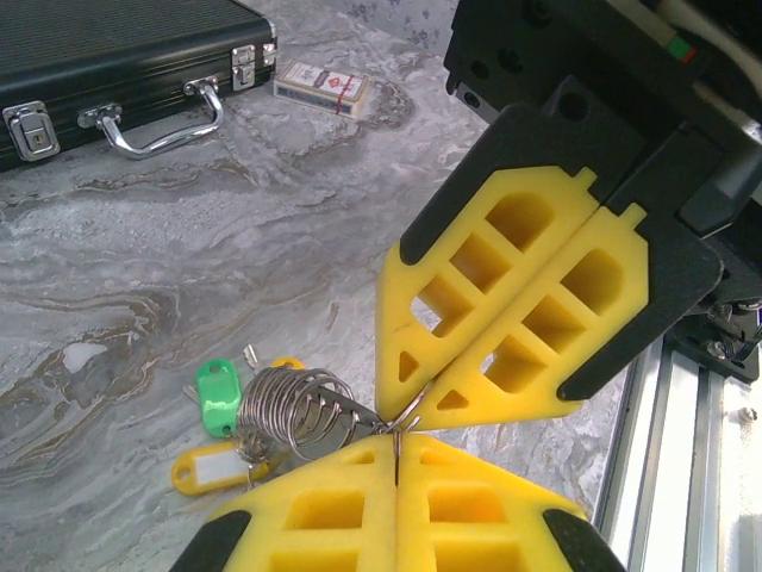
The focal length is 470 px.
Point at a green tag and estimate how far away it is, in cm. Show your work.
Pixel: (217, 397)
Opposite edges: (218, 359), (218, 437)
Apparent span = 437 − 359 = 78 px
True span ≈ 4.4 cm
Depth = focal length × true span ÷ apparent span = 470 × 4.4 ÷ 78 = 26.5 cm
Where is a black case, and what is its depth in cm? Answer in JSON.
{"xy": [120, 61], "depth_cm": 35.8}
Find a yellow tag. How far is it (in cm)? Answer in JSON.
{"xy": [212, 468], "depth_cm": 23.4}
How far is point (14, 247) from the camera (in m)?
0.300
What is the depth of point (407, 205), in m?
0.411
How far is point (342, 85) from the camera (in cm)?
49.3
